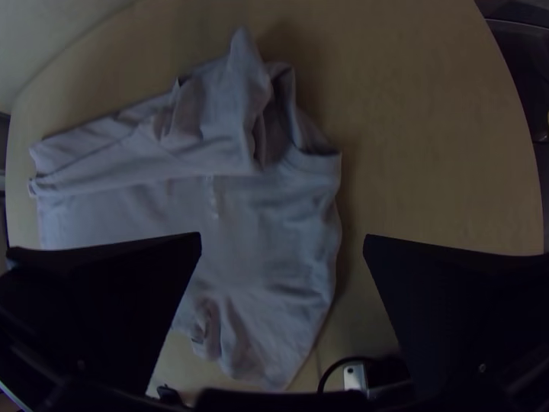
10 centimetres: is the shirt near x=262, y=229 farther than that from the camera?
yes
Is the camera more than 60 centimetres away from point x=414, y=214?
no
Distance of the shirt near x=262, y=229 relative to point x=414, y=214, in cm? No need to be exact. Say it as you would aloud.
seventeen centimetres
